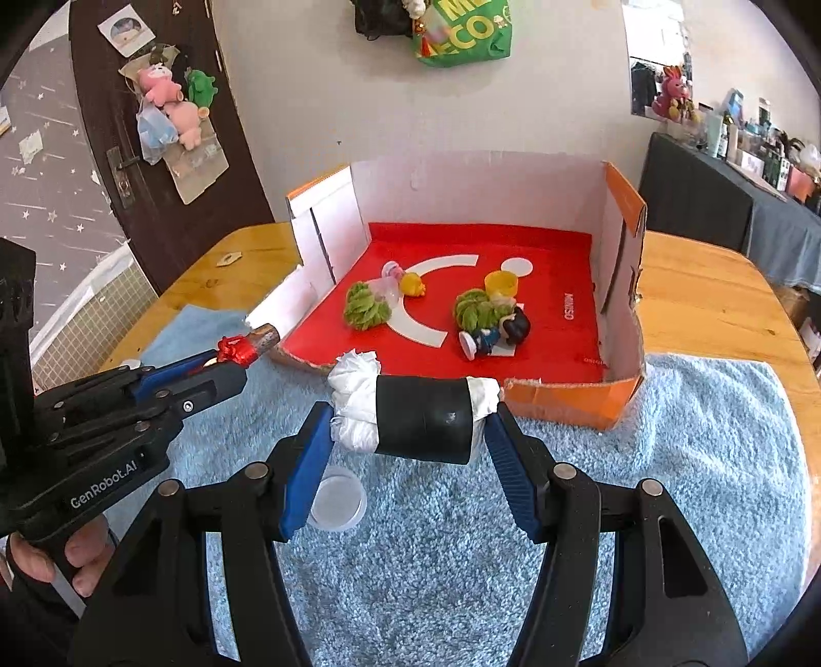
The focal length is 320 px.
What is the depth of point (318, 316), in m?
0.293
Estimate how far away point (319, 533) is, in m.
0.152
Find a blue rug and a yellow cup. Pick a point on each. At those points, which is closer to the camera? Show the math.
Blue rug: pixel (434, 577), depth: about 12.5 cm
Yellow cup: pixel (503, 283), depth: about 27.0 cm
Comparison: 12.5 < 27.0
Answer: blue rug
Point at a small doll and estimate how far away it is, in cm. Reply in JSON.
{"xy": [514, 327], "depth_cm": 21.1}
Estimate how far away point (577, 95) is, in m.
0.802
